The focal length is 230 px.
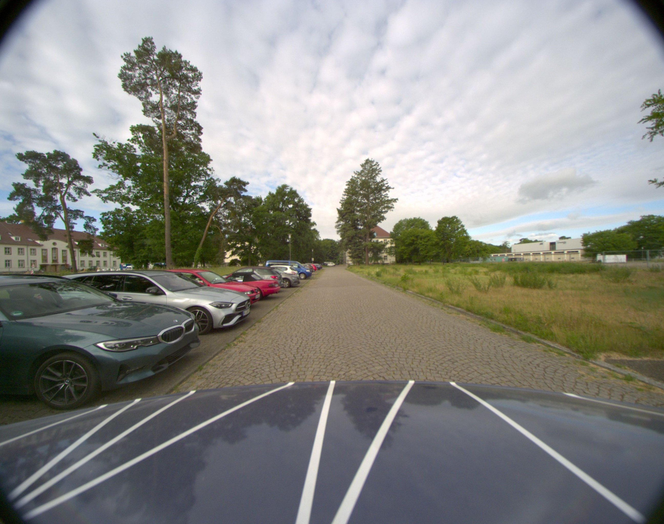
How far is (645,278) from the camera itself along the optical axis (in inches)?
473

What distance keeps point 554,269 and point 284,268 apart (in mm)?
20887

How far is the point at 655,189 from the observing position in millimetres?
6790

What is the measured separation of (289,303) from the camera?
10.2m

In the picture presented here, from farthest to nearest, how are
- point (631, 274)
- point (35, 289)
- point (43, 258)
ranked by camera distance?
point (43, 258)
point (631, 274)
point (35, 289)

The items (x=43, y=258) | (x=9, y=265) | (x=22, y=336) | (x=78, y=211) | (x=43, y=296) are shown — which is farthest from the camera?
(x=43, y=258)

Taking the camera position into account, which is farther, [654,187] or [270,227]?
[270,227]

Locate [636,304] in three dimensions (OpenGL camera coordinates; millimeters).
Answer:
(8802, -1168, -6756)

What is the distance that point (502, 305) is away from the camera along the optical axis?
7.85 m

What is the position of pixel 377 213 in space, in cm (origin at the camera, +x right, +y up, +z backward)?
(1128, 1317, -6003)

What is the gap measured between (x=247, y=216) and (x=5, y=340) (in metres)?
59.7

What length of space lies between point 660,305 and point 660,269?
10.2 metres

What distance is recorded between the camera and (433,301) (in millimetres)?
9256

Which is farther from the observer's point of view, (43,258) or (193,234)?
(43,258)

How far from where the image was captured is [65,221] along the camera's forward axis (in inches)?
1565

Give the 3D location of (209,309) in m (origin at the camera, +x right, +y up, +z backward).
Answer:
(-2.79, -1.01, -5.24)

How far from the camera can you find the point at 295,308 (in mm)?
8910

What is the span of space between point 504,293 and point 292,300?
9.52 m

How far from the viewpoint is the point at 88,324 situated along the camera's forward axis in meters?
3.23

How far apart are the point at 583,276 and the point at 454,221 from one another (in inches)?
1565

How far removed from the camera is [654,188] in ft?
22.6

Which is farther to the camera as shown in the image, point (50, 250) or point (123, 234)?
point (50, 250)

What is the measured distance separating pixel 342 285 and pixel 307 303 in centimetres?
650
